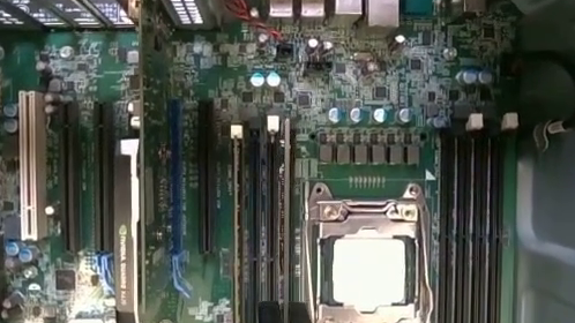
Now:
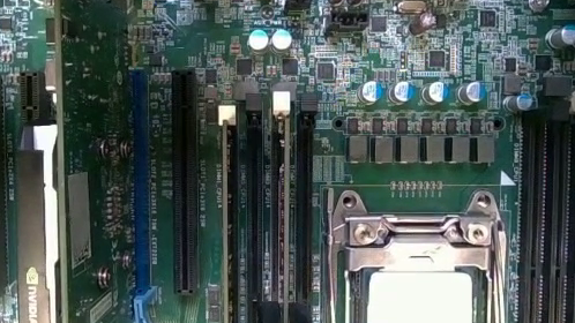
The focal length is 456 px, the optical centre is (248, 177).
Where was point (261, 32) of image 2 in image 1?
[259, 74]
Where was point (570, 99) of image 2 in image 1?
[467, 121]
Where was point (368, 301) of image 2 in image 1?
[333, 260]
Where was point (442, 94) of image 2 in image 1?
[383, 116]
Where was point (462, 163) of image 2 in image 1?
[399, 164]
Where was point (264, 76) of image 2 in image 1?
[261, 104]
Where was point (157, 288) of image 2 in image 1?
[186, 252]
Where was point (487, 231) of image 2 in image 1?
[415, 211]
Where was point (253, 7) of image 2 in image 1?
[253, 56]
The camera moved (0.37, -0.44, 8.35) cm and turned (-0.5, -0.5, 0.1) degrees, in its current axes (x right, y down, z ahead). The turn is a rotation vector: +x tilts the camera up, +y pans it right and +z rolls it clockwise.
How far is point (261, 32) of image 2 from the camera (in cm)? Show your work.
Match in image 1: (259, 74)
Lens distortion: small
Without the rotation = (259, 74) rotated by (0.5, 0.5, -0.1) degrees = (263, 70)
Disparity in y = 70 - 32 = 38 px
Pixels from centre = 70 - 177 = -107 px
Depth = (focal length * move down - pixels from centre * move ahead) / disparity = (456 * (-0.44) - (-107) * 8.35) / 38 = (-200.64 - (-893.45)) / 38 = 692.81 / 38 = 18.2 cm
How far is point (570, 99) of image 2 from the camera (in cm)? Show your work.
Match in image 1: (467, 121)
Lens distortion: small
Without the rotation = (467, 121) rotated by (0.5, 0.5, -0.1) degrees = (472, 116)
Disparity in x = 472 - 570 = -98 px
Pixels from centre = 472 - 248 = 224 px
Depth = (focal length * move right - pixels from centre * move ahead) / disparity = (456 * 0.37 - 224 * 8.35) / (-98) = (168.72 - 1870.4) / (-98) = -1701.68 / (-98) = 17.4 cm
